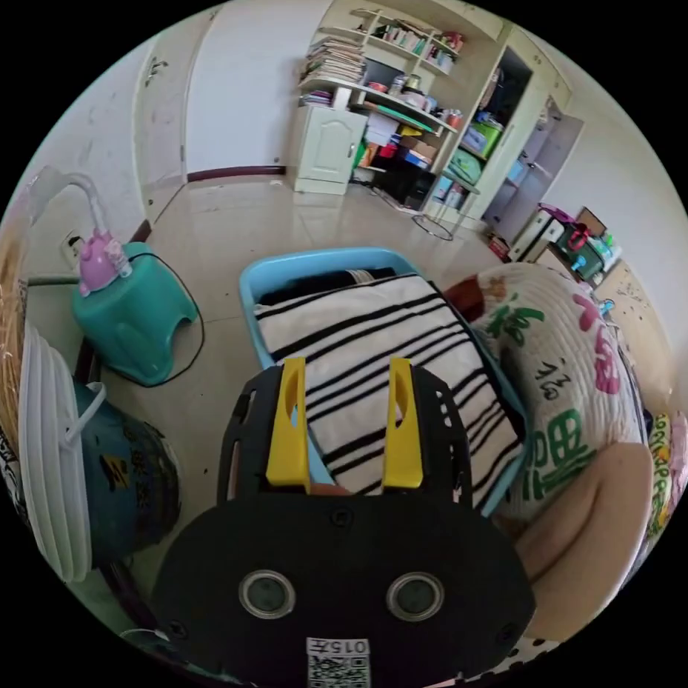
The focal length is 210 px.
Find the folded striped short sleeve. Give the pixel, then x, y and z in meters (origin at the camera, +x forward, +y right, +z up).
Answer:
(352,361), at (0.247, 0.011, -0.021)

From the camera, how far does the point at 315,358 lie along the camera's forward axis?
0.242m

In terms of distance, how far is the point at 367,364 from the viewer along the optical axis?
9.76 inches

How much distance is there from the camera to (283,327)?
0.257m

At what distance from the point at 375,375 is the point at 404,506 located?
0.658 ft

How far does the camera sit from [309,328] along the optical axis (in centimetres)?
26.0

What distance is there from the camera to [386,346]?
26.3cm

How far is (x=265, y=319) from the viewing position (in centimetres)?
26.0

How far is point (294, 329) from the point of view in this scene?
0.843 ft

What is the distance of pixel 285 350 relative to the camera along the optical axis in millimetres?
243

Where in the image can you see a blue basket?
(249,284)

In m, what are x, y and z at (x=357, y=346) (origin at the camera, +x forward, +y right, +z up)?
(0.256, 0.016, -0.004)

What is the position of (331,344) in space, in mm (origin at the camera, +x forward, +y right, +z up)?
(253, -15, -1)
